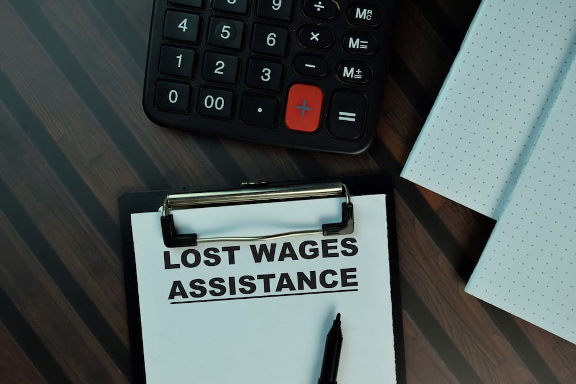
**Question:** The number key located at (264, 75) is how far from the red plus button located at (304, 107)?
**Answer:** About 1.2 in.

**Question:** Work out how far the point at (19, 264) is from the clipboard clip located at (255, 197).
**Answer:** About 5.9 in.

**Question:** camera to the red plus button located at (304, 107) distance pls
**Answer:** About 15.4 in.

**Question:** What is the distance between the camera and the number key located at (264, 75)?
**Answer:** About 15.4 in.

**Question:** is the clipboard clip located at (255, 197) further away than 8 in from cam
Yes or no?
**Answer:** Yes.

